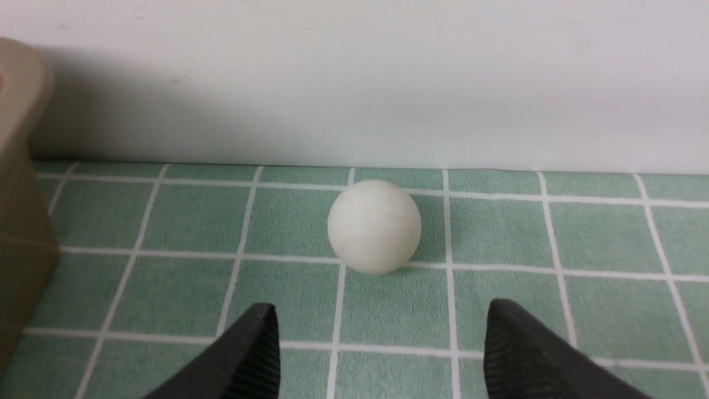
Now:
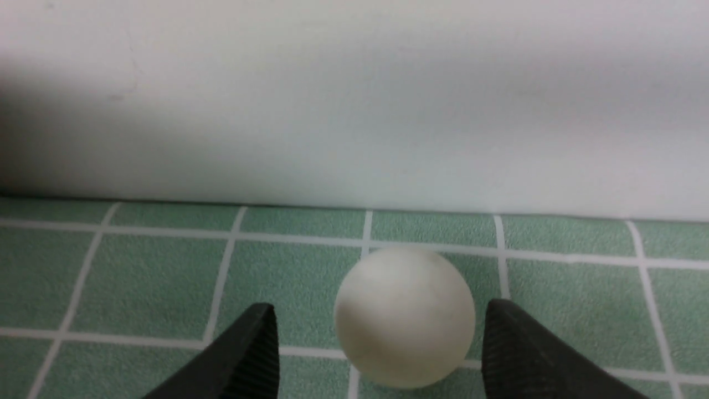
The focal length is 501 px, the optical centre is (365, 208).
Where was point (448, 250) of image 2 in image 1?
[409, 192]
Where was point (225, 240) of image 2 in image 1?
[248, 188]
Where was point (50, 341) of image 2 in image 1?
[128, 256]
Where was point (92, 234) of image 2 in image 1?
[152, 184]
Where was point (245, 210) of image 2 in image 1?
[262, 168]
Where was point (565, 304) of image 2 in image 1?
[489, 226]
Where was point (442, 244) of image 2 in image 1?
[404, 188]
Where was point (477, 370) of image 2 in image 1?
[426, 268]
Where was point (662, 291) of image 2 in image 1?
[557, 217]
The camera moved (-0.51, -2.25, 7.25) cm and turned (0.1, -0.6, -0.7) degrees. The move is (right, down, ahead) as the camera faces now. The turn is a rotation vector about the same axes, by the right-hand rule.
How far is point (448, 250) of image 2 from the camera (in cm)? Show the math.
Match in image 1: (409, 192)
Lens distortion: small
With the camera's turn undone = (409, 192) rotated by (-0.1, 0.6, 0.7) degrees = (414, 193)
Parallax in y = 193 - 250 = -57 px
Pixels from centre = 193 - 208 = -15 px
Depth = (focal length * move down - pixels from centre * move ahead) / parallax = (501 * (-2.25) - (-15) * 7.25) / (-57) = (-1127.25 - (-108.75)) / (-57) = -1018.5 / (-57) = 17.9 cm
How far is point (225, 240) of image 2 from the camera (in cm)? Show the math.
Match in image 1: (248, 188)
Lens distortion: small
With the camera's turn undone = (248, 188) rotated by (-0.1, 0.6, 0.7) degrees = (254, 188)
Parallax in y = 188 - 240 = -52 px
Pixels from centre = 188 - 208 = -20 px
Depth = (focal length * move down - pixels from centre * move ahead) / parallax = (501 * (-2.25) - (-20) * 7.25) / (-52) = (-1127.25 - (-145)) / (-52) = -982.25 / (-52) = 18.9 cm
